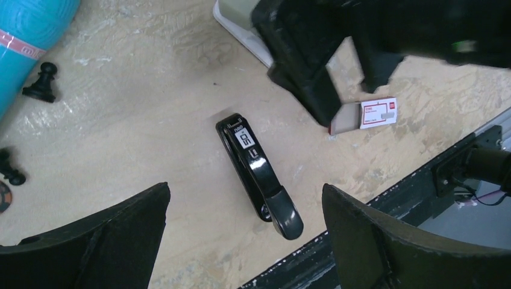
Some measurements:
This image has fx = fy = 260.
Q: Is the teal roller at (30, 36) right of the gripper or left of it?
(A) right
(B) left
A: (B)
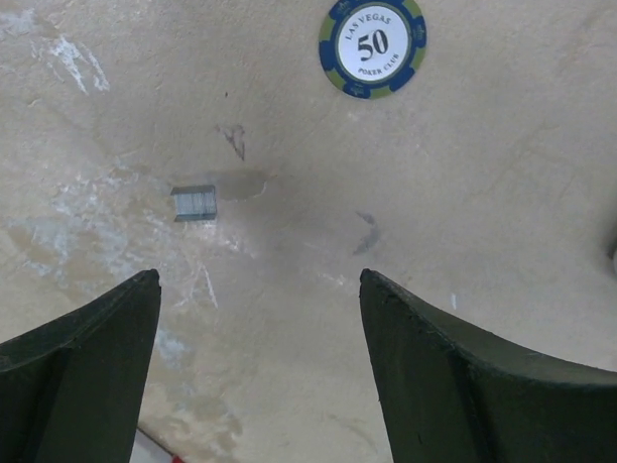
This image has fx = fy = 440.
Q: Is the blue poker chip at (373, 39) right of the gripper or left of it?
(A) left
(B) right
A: (B)
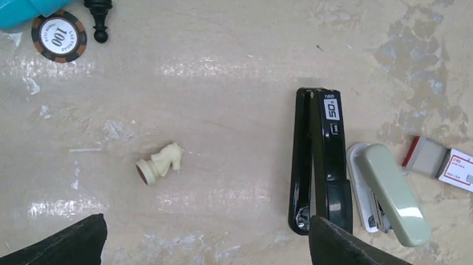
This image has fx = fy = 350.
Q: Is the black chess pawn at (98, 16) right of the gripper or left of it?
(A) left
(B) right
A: (A)
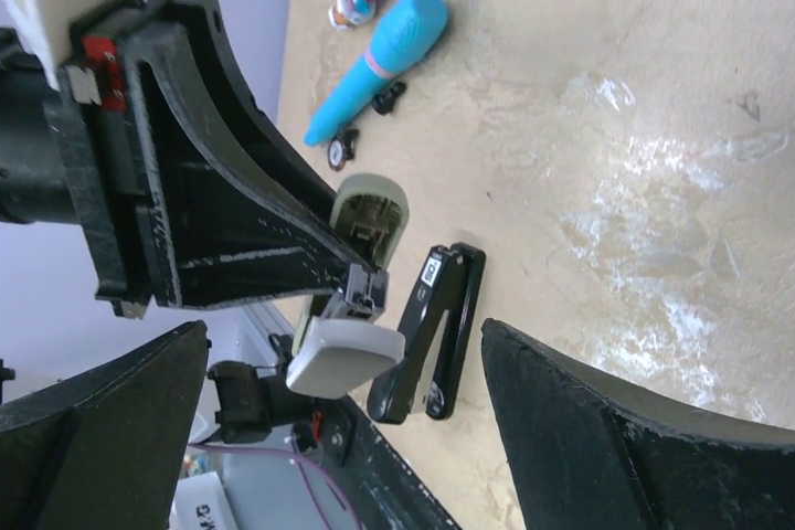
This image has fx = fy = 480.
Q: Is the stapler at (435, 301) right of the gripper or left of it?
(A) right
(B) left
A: (A)
